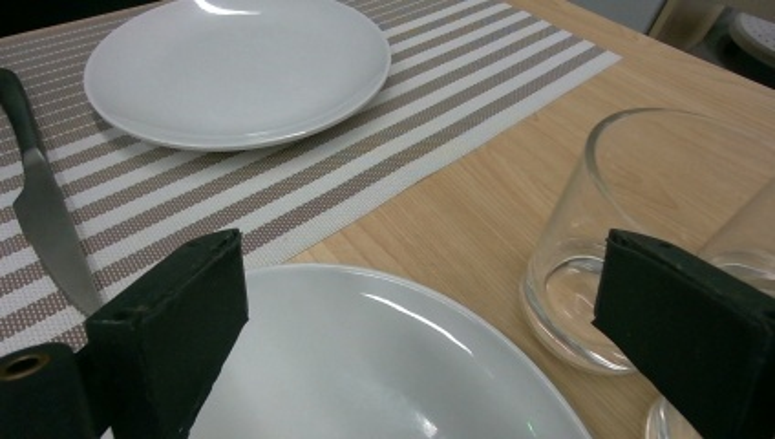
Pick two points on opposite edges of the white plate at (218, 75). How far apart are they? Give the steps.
Actual span: about 19.2 cm
Opposite edges: (84, 74), (386, 74)
Apparent span = 386 - 84 = 302 px
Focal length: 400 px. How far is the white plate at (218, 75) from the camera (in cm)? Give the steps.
Depth = focal length * actual span / apparent span = 400 * 19.2 / 302 = 25.4 cm
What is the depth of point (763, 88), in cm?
30.9
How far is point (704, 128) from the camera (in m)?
0.141
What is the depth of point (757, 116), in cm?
28.6
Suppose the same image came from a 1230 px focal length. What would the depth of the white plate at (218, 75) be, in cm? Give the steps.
Depth = focal length * actual span / apparent span = 1230 * 19.2 / 302 = 78.2 cm
